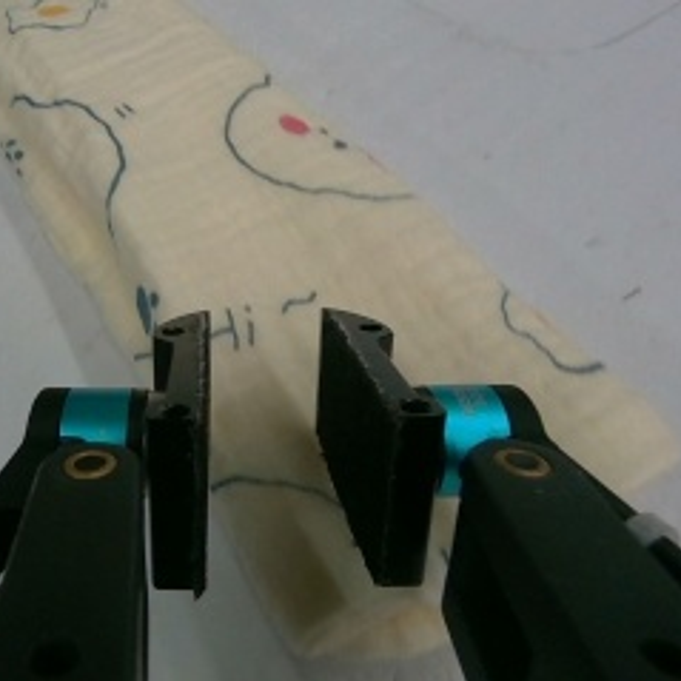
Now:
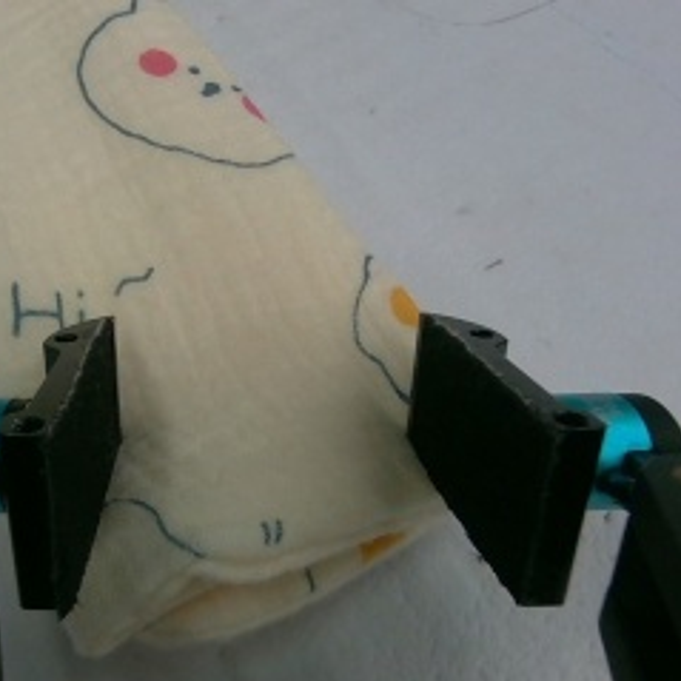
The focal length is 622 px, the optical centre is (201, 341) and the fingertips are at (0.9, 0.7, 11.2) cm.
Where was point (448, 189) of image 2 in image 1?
[575, 223]
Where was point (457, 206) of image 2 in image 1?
[586, 239]
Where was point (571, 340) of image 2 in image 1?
out of view
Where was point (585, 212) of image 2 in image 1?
out of view
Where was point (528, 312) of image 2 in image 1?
[676, 338]
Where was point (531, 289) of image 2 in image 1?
[676, 315]
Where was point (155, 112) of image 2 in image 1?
[299, 163]
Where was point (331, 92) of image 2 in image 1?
[447, 142]
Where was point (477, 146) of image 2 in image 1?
[602, 174]
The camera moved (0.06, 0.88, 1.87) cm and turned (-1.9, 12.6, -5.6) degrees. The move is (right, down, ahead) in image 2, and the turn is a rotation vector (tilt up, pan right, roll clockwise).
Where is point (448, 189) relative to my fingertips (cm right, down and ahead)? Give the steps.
Match in image 1: (575, 223)
Lens distortion: small
Without the rotation = (575, 223) rotated by (1.9, -12.6, 5.6) degrees = (419, 242)
Disparity in y = 242 - 189 = 53 px
Pixels from centre = 242 - 341 = -99 px
Depth = (focal length * move down - pixels from centre * move ahead) / disparity = (622 * 0.88 - (-99) * 1.87) / 53 = (547.36 - (-185.13)) / 53 = 732.49 / 53 = 13.8 cm
Right of the camera = (x - centre x) * depth / focal length = (448 - 201) * 13.8 / 622 = 5.5 cm
Down from the camera = (y - centre y) * depth / focal length = (189 - 341) * 13.8 / 622 = -3.4 cm
From the fingertips = (right, down, depth) - fingertips = (5.5, -3.4, 13.8) - (0.9, 0.7, 11.2) = (4.6, -4.1, 2.6) cm
Between the fingers? no
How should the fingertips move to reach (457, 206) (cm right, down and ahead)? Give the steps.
Match in image 1: (586, 239)
Lens distortion: small
Without the rotation = (586, 239) rotated by (1.9, -12.6, 5.6) degrees = (426, 257)
Disparity in y = 257 - 206 = 51 px
Pixels from centre = 257 - 341 = -84 px
Depth = (focal length * move down - pixels from centre * move ahead) / disparity = (622 * 0.88 - (-84) * 1.87) / 51 = (547.36 - (-157.08)) / 51 = 704.44 / 51 = 13.8 cm
Right of the camera = (x - centre x) * depth / focal length = (457 - 201) * 13.8 / 622 = 5.7 cm
Down from the camera = (y - centre y) * depth / focal length = (206 - 341) * 13.8 / 622 = -3.0 cm
From the fingertips = (right, down, depth) - fingertips = (5.7, -3.0, 13.8) - (0.9, 0.7, 11.2) = (4.8, -3.7, 2.6) cm
Between the fingers? no
